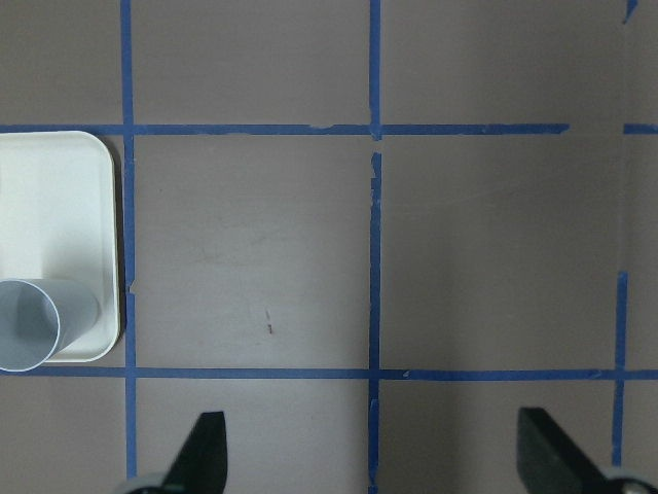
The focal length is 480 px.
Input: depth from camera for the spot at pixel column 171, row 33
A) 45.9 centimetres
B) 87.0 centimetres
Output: A) 45.9 centimetres
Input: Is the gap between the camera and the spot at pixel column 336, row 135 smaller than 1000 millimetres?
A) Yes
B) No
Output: A) Yes
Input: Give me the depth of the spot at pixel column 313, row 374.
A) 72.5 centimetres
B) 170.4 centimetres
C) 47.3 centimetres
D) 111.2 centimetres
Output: C) 47.3 centimetres
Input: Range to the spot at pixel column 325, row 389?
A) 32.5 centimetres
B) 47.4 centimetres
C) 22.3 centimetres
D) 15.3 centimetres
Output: B) 47.4 centimetres
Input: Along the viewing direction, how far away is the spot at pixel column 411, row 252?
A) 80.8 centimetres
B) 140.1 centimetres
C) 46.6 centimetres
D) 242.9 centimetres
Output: C) 46.6 centimetres
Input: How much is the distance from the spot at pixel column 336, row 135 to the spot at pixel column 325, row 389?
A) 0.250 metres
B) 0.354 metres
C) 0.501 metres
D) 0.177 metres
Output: A) 0.250 metres
